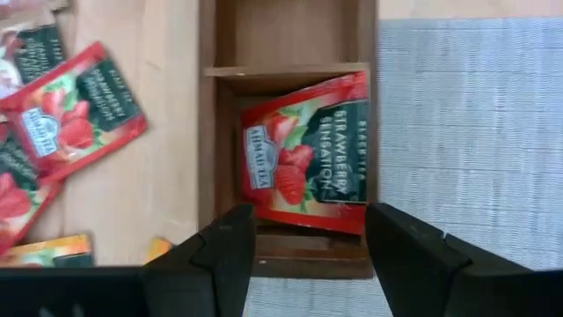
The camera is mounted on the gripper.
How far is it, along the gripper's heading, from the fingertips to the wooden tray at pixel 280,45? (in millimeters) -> ~88 mm
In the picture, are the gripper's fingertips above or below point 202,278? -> above
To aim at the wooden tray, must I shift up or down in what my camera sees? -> up
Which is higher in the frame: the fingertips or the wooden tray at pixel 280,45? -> the wooden tray at pixel 280,45
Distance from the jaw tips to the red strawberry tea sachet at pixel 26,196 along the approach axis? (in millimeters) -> ~64 mm
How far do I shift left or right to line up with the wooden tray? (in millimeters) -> left by 12 mm
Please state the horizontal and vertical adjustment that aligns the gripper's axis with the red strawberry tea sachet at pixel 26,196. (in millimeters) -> left by 174 mm; down by 29 mm
